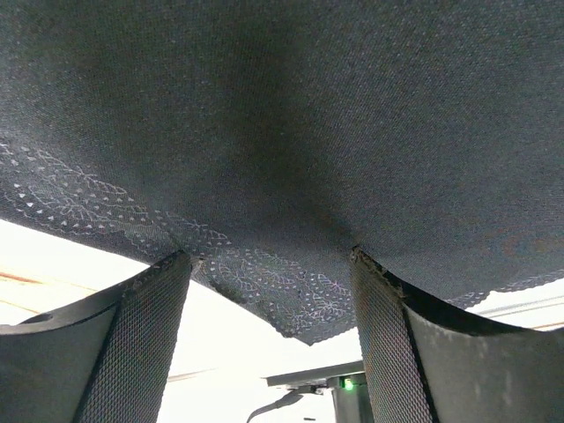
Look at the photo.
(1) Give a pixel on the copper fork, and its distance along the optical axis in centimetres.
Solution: not visible
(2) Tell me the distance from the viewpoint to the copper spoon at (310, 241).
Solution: not in this picture
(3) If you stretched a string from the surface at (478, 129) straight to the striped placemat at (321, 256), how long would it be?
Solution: not in frame
